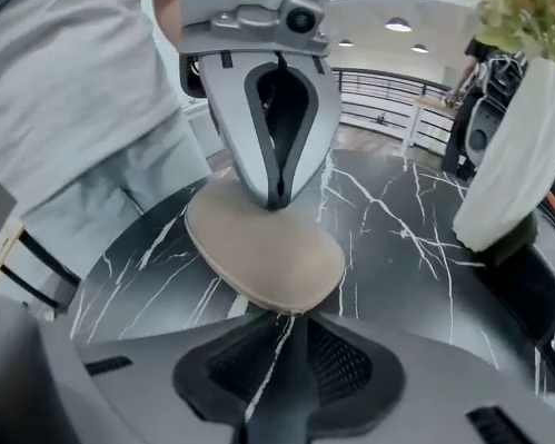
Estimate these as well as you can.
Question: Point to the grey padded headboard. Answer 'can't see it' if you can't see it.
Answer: can't see it

